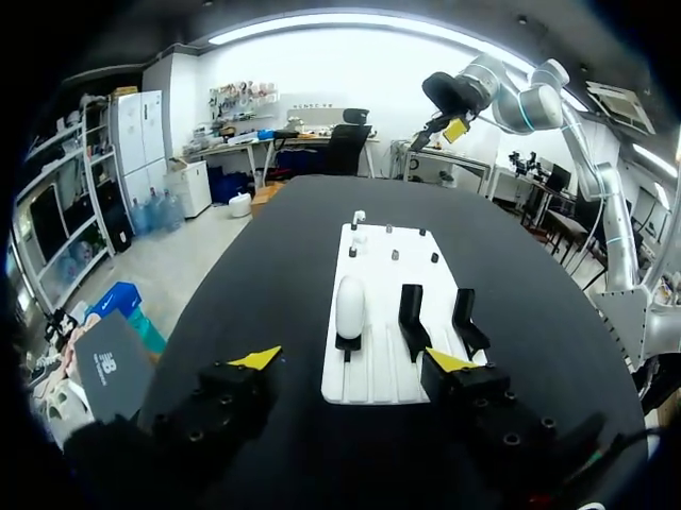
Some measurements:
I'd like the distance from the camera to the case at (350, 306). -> 0.17 metres
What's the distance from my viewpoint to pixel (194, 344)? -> 0.18 metres
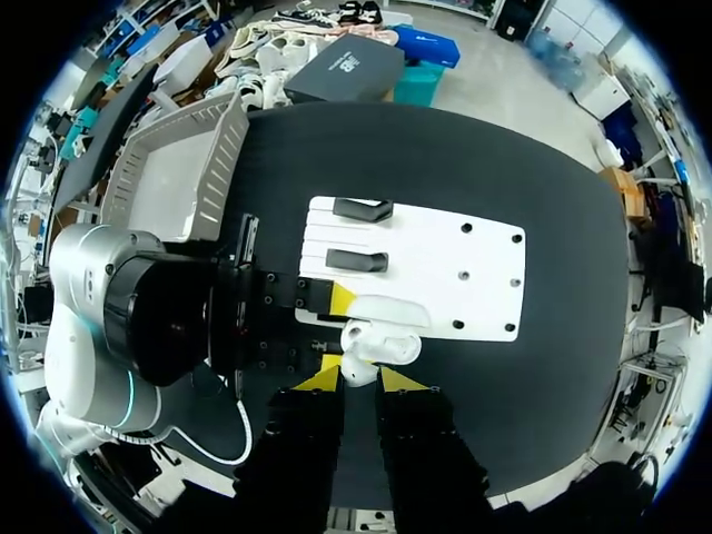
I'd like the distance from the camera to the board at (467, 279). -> 0.27 metres
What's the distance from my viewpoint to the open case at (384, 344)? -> 0.13 metres
